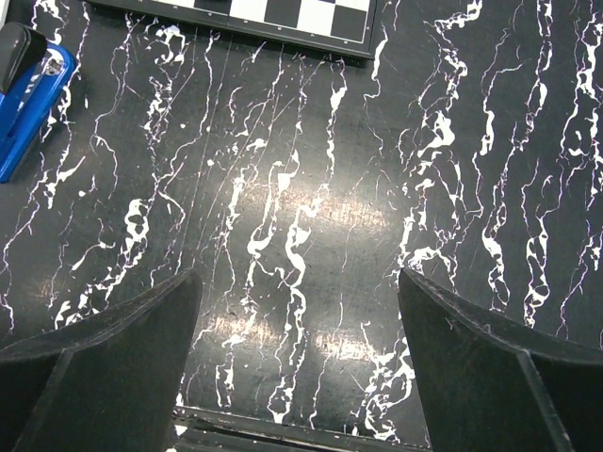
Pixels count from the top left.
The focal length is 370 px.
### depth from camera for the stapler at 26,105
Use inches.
From where the picture was taken, the stapler at 26,105 is about 14.4 in away.

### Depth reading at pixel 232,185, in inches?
In this image, the depth of pixel 232,185 is roughly 15.5 in.

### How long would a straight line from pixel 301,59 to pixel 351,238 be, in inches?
The direct distance between pixel 301,59 and pixel 351,238 works out to 8.0 in.

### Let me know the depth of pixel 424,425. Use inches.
The depth at pixel 424,425 is 15.9 in.

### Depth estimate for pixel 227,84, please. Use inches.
Along the camera's viewing axis, pixel 227,84 is 15.6 in out.

